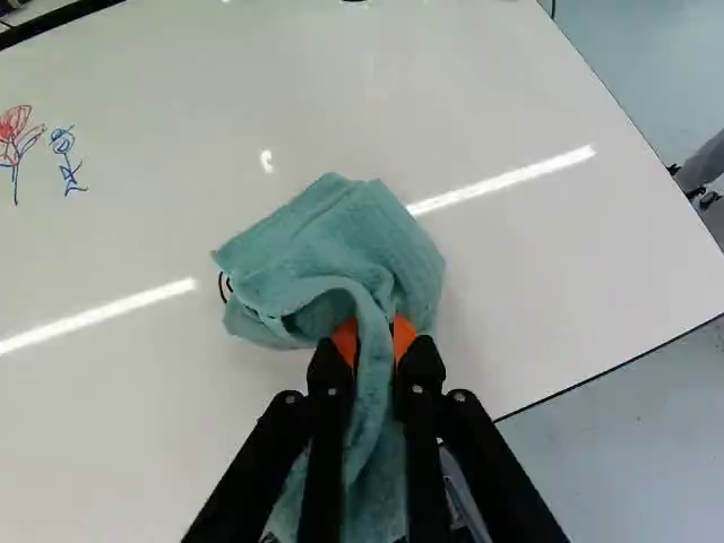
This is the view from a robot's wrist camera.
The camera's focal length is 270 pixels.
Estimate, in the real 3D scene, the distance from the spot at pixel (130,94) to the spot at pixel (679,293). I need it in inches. 22.6 inches
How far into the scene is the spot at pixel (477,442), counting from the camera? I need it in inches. 4.0 inches
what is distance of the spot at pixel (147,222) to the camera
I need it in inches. 9.8 inches
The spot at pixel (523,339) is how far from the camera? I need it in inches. 8.6 inches
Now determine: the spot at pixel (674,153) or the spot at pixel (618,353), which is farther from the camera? the spot at pixel (674,153)
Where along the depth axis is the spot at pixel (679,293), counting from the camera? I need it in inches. 8.9 inches
